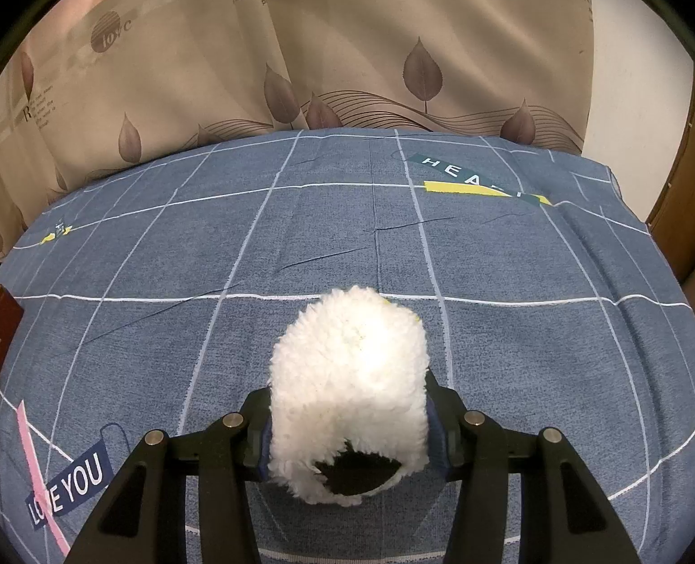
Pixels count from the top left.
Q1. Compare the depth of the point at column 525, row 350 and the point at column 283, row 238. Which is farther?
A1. the point at column 283, row 238

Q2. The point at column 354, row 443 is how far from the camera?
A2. 6.9 centimetres

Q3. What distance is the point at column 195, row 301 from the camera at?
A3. 15.1 centimetres

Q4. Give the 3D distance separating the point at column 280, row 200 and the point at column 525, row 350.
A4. 20.5 centimetres

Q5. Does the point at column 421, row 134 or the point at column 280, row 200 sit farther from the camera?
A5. the point at column 421, row 134

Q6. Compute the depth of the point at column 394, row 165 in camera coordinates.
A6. 25.4 centimetres

